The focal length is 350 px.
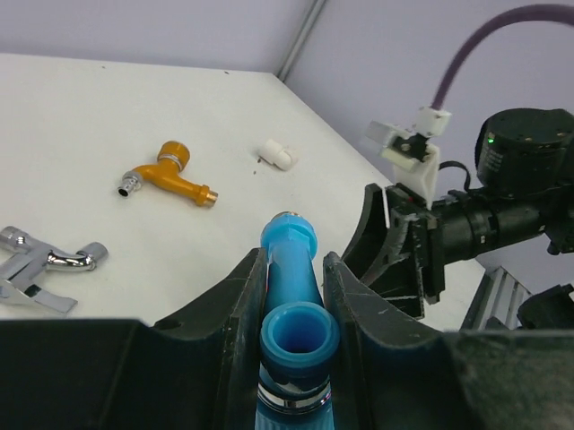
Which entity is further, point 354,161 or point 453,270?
point 354,161

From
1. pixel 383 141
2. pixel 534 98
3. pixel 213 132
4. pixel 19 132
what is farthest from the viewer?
pixel 534 98

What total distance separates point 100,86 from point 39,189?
0.24 meters

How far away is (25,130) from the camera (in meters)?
0.41

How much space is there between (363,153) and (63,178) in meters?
0.68

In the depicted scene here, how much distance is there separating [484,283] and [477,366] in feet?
2.53

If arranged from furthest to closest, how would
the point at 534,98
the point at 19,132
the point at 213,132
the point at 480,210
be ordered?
the point at 534,98 → the point at 213,132 → the point at 19,132 → the point at 480,210

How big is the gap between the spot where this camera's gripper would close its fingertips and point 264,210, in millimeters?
369

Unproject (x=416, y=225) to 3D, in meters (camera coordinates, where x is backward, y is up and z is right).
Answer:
(-0.262, -0.007, 0.094)

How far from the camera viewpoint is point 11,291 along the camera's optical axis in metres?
0.27

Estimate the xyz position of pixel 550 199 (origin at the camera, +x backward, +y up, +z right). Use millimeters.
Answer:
(-286, 13, 214)

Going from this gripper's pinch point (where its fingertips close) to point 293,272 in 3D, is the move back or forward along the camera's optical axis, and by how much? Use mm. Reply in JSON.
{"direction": "back", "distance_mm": 23}

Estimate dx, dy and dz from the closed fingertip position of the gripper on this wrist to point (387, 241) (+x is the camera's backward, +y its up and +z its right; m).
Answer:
(-0.133, -0.002, 0.076)

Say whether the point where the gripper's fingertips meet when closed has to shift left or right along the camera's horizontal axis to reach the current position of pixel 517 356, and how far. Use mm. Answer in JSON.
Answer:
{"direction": "right", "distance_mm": 20}

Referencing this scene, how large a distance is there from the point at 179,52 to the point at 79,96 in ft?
0.87

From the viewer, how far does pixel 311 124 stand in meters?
0.82

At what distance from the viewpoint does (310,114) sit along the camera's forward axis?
0.86 metres

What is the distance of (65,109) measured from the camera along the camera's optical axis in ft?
1.50

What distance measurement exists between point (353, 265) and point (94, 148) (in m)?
0.35

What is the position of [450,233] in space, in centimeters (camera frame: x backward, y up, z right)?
(-28.9, -1.5, 13.2)

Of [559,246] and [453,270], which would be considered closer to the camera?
[559,246]

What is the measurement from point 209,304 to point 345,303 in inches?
1.36

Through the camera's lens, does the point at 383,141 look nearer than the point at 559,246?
Yes

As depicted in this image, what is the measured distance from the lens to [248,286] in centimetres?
10.2

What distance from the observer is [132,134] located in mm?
490

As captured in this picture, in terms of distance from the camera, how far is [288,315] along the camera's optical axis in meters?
0.10

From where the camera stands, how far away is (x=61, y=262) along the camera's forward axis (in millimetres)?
304
